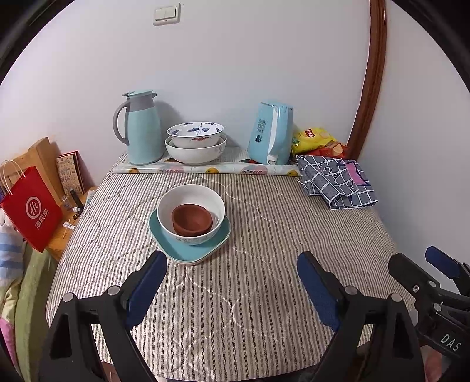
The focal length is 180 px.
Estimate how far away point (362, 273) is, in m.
0.312
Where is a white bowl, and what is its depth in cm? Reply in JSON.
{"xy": [190, 195], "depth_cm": 35.3}
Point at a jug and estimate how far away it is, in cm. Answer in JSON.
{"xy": [141, 129], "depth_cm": 46.7}
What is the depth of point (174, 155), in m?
0.494
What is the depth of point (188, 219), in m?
0.316
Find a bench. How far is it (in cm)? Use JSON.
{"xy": [264, 264], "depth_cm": 32.9}
